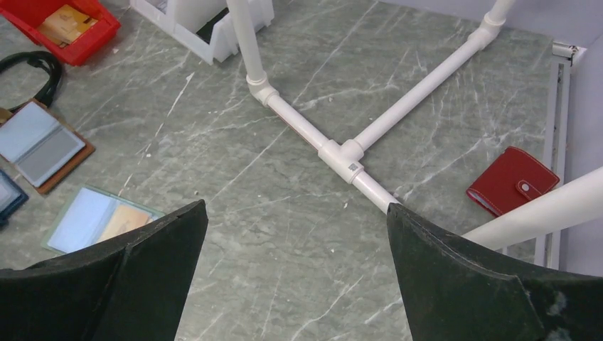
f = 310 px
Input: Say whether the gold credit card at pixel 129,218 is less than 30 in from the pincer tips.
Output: yes
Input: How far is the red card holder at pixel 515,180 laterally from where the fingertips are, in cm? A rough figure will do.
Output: 30 cm right, more or less.
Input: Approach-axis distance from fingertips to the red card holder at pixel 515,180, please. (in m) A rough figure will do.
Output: Estimated 0.18 m.
